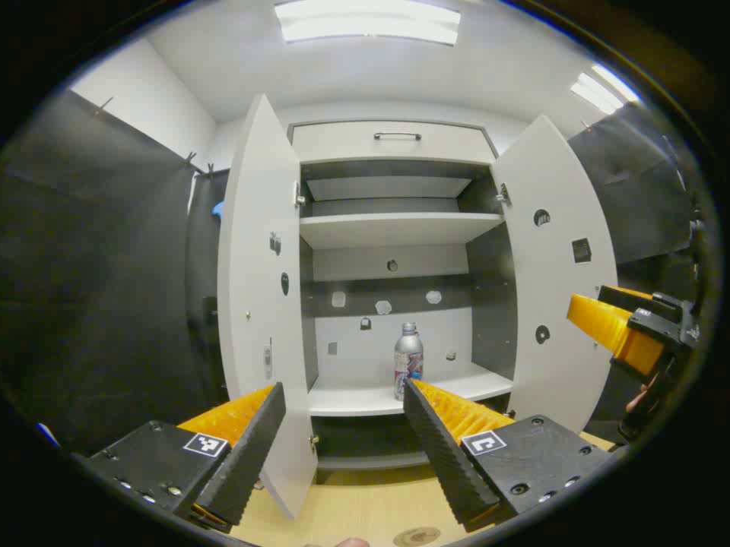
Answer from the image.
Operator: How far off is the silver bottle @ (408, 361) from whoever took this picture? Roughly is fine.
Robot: 17 inches.
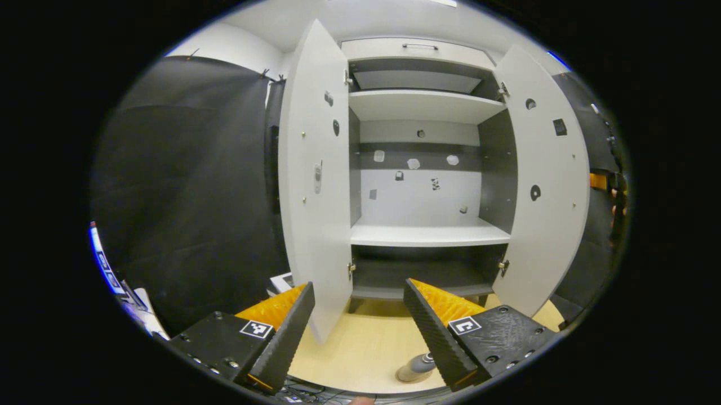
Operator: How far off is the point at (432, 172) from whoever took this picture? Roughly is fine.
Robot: 25 inches.
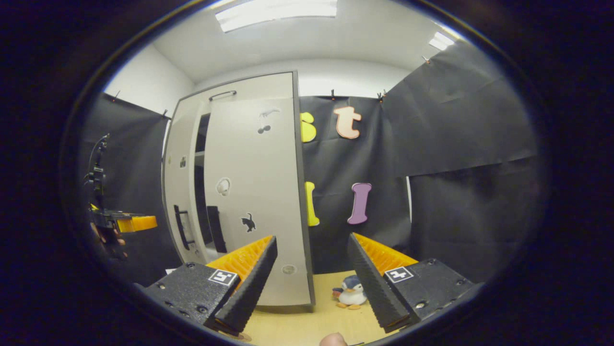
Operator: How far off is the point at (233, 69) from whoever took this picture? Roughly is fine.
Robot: 49 inches.
